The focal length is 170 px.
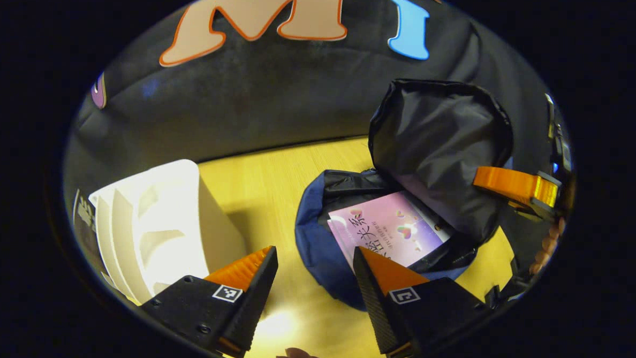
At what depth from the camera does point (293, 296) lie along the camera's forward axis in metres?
0.23

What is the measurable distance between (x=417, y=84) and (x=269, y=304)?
42.8 centimetres

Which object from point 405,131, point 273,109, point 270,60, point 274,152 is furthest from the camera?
point 274,152

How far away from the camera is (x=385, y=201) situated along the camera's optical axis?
30.5 cm

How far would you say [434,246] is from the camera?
0.758 feet

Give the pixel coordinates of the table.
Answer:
[275, 325]

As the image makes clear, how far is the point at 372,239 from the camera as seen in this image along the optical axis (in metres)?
0.25

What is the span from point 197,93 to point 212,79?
44 mm

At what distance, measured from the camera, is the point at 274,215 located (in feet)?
1.06

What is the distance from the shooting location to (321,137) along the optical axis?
46.2 cm

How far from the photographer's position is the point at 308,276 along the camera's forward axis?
0.25 metres

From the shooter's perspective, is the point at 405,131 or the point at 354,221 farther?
the point at 354,221

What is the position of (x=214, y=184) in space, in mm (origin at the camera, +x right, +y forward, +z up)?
(-254, 365, -14)

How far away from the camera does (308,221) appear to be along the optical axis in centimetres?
27.7

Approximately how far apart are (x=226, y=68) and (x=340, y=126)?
32.9 cm

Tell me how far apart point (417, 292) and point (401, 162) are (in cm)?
19.8

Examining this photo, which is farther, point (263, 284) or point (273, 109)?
point (273, 109)

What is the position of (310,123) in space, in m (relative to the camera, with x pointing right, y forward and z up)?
(-0.018, 0.407, 0.156)
